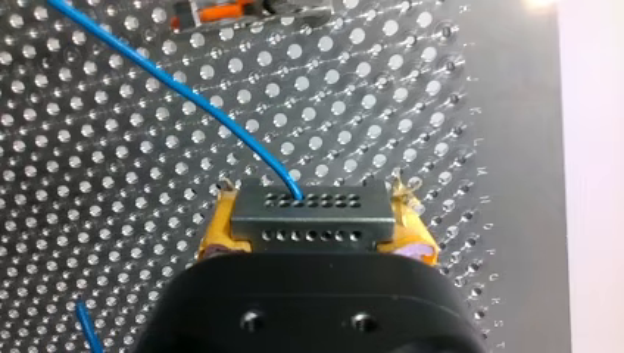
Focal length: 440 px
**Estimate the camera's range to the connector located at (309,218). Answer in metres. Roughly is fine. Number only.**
0.12

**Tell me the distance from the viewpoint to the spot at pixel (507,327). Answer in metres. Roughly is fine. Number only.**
0.33

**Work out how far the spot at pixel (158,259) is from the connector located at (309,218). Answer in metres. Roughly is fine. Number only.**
0.27

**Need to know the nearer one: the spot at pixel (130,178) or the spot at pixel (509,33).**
spot at pixel (509,33)

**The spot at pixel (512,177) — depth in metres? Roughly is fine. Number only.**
0.29

